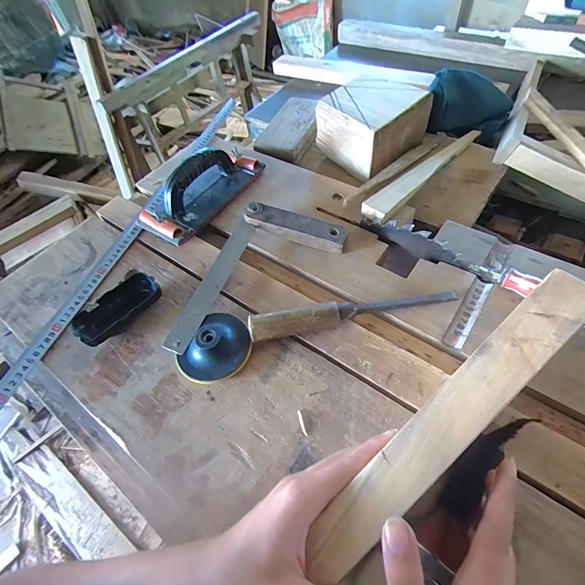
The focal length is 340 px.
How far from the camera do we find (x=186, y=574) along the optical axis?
219mm

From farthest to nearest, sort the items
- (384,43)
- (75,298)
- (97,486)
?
(97,486) → (384,43) → (75,298)

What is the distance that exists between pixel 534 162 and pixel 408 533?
607mm

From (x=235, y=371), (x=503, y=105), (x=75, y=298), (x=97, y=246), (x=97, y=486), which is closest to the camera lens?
(x=235, y=371)

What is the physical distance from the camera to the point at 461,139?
61.7cm

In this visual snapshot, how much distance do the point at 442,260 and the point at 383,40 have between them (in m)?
0.924

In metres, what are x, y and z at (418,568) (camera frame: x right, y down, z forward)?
(0.071, 0.155, 0.189)

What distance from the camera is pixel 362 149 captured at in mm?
568

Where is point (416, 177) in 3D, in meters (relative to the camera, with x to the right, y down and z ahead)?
(0.197, -0.182, 0.534)

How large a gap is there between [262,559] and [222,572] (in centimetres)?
2.6

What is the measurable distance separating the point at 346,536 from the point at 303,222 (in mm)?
369

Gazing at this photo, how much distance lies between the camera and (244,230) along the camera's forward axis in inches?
19.16

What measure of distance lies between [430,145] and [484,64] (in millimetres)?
533

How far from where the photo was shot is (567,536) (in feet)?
0.905

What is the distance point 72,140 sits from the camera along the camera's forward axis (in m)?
2.251

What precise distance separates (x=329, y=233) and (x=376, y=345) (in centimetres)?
16.8

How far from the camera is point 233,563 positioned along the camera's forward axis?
21.0 centimetres

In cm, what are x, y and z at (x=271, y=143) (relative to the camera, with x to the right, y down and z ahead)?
(-4.1, -28.8, 65.0)

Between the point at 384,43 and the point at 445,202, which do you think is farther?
the point at 384,43

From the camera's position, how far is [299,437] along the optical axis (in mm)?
342

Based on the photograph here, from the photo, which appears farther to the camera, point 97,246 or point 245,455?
point 97,246

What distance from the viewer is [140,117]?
4.092ft
